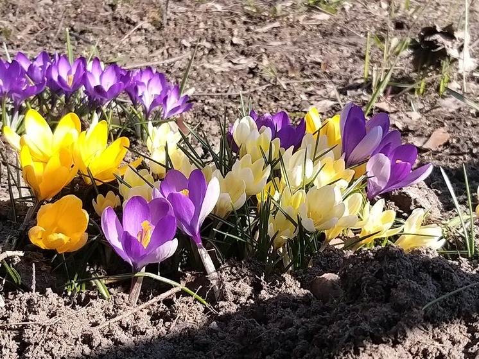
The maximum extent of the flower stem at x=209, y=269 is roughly 3.9 cm.
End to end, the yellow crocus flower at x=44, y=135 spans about 5.4 cm.
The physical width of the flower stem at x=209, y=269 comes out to 0.7 cm.
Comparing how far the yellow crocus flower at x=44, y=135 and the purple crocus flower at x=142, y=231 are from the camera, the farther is the yellow crocus flower.
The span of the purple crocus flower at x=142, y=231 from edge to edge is 4.5 cm.
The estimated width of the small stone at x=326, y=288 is 1.8 cm.
